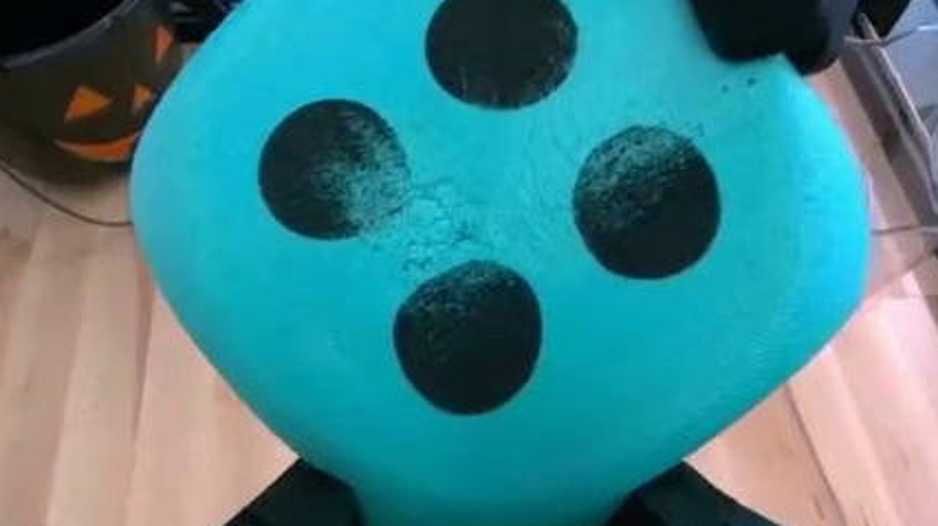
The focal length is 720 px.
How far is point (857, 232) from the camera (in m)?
0.080
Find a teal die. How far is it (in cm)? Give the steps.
Pixel: (705, 86)
Edge pixels: (252, 408), (702, 33)
Span in the image = √((702 - 252)² + (408 - 33)²) = 586 px
Actual span ≈ 6.8 cm
Distance = focal length × actual span / span in the image = 720 × 6.8 / 586 = 8.4 cm
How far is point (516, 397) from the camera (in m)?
0.082
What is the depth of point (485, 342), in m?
0.083
